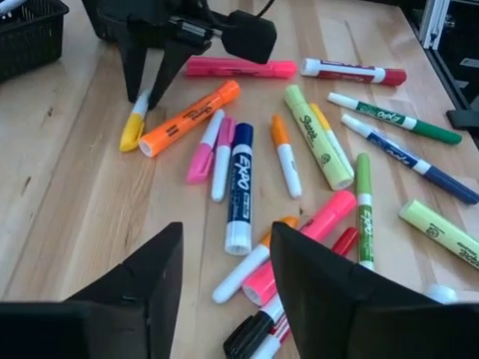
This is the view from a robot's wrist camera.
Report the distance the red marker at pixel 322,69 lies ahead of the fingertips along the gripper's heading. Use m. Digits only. 0.275
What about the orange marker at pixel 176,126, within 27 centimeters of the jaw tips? Yes
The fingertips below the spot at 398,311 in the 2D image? No
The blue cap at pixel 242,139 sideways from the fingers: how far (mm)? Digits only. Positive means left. -26
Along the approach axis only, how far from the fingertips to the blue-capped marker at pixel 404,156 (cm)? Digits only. 19.0
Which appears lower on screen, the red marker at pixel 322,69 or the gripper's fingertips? The gripper's fingertips
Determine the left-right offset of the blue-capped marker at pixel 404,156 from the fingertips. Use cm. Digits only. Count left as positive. -17.8
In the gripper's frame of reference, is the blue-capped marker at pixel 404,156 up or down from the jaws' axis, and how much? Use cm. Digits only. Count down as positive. 2.2
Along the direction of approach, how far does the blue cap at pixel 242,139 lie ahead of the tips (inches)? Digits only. 6.8
